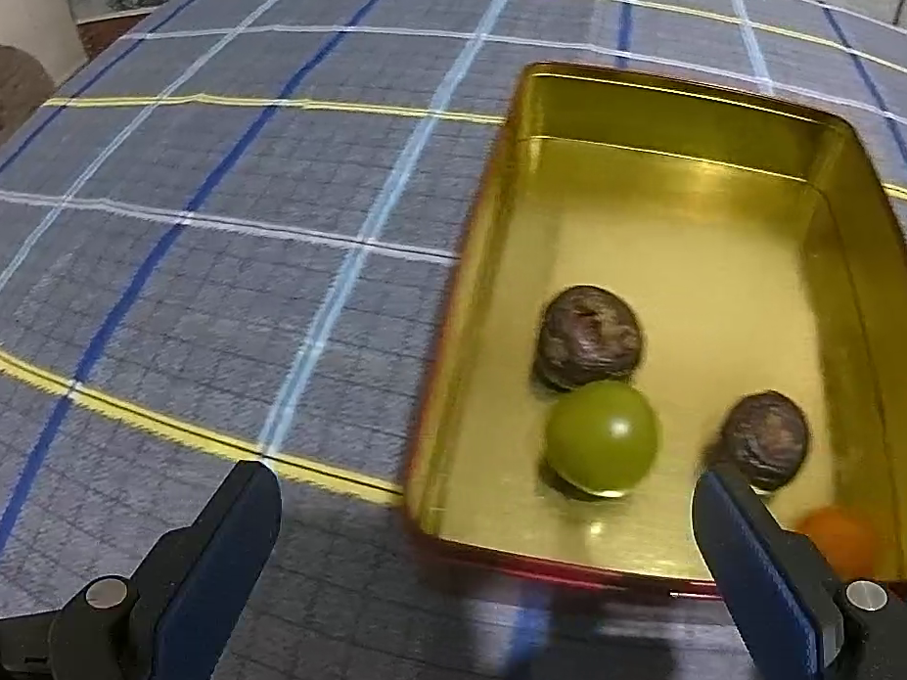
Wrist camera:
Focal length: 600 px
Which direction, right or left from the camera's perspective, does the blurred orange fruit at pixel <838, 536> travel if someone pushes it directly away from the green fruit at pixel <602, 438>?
right
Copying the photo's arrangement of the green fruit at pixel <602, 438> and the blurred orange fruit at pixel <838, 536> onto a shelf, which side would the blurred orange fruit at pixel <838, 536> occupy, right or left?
right
